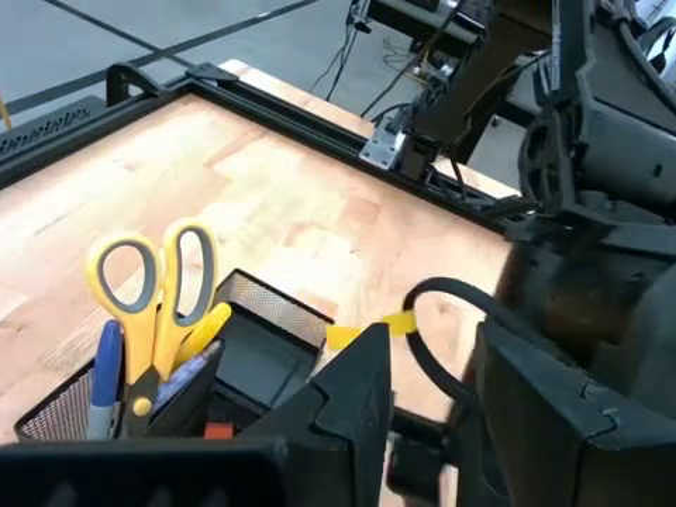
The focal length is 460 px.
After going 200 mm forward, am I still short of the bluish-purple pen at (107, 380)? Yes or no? no
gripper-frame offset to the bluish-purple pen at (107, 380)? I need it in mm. 167 mm left, 96 mm down, 118 mm forward
